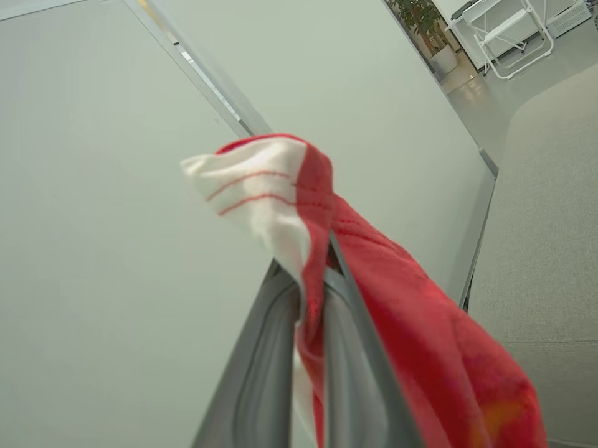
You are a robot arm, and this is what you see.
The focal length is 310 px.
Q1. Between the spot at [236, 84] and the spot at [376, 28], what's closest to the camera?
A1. It looks like the spot at [236, 84] is nearer.

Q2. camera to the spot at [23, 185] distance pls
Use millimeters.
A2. 429 millimetres from the camera.

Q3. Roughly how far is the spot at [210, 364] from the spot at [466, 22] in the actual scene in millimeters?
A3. Straight line: 3344 millimetres.

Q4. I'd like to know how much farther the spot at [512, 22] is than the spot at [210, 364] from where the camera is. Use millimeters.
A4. Estimated 1907 millimetres.

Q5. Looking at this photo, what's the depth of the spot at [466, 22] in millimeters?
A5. Estimated at 2599 millimetres.

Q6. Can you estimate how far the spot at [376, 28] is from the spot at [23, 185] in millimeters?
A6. About 1212 millimetres, straight-line.

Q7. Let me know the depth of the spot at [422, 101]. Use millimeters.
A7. 1138 millimetres from the camera.

